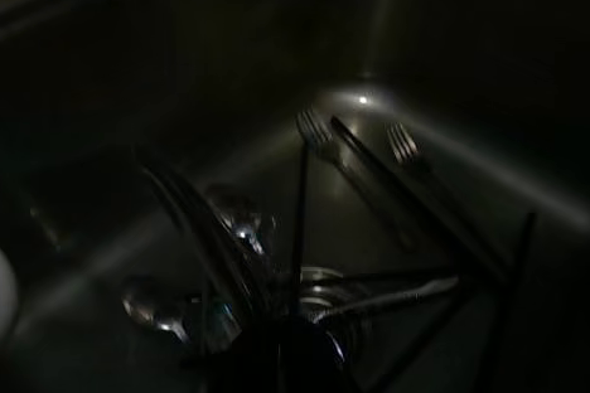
Prompt: Suppose the fork at pixel (314, 131) gets towed away from the metal spoon at pixel (149, 305). Which side of the fork at pixel (314, 131) is at the back, left or right? Answer in JSON.
Response: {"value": "left"}

Prompt: If the fork at pixel (314, 131) is dragged toward the metal spoon at pixel (149, 305), which side of the fork at pixel (314, 131) trails, left or right? Answer in JSON.
Response: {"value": "right"}

